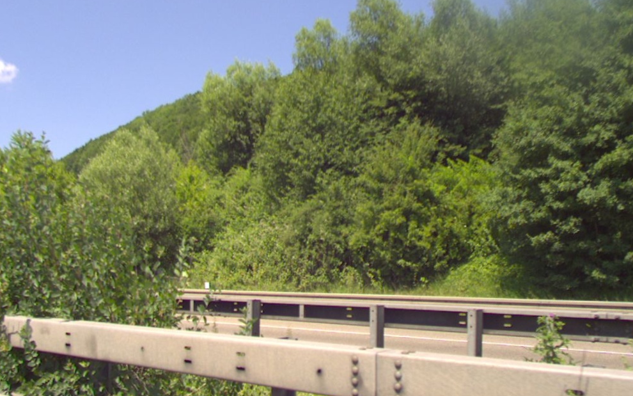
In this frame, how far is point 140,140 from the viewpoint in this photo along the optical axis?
124ft

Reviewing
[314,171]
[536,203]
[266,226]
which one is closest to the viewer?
[536,203]

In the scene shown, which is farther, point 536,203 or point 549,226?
point 549,226

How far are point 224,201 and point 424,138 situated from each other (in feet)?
53.3

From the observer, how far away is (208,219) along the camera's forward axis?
38.8m

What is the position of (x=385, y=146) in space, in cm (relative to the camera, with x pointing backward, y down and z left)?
(-2879, -215, -300)

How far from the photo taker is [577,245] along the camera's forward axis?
21130mm

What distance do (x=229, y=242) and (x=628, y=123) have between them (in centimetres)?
2127

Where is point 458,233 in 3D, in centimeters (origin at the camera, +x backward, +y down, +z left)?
(-2639, 143, -570)

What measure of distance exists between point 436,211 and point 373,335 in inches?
873

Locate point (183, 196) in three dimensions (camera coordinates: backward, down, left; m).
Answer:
(-37.24, -0.13, 7.84)

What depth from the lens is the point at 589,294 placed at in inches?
869

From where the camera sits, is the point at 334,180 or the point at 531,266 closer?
the point at 531,266

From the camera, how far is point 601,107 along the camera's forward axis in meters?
21.5

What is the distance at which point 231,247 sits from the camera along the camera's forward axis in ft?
110

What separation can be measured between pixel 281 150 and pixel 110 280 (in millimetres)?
30113

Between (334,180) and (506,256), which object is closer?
(506,256)

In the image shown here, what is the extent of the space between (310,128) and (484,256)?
451 inches

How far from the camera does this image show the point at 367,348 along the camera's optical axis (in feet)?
39.9

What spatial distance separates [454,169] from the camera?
1108 inches

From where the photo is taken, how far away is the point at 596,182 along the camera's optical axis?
20.9 m

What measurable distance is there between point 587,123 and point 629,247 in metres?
4.02

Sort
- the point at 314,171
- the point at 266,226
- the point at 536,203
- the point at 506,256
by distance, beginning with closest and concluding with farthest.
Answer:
the point at 536,203, the point at 506,256, the point at 314,171, the point at 266,226
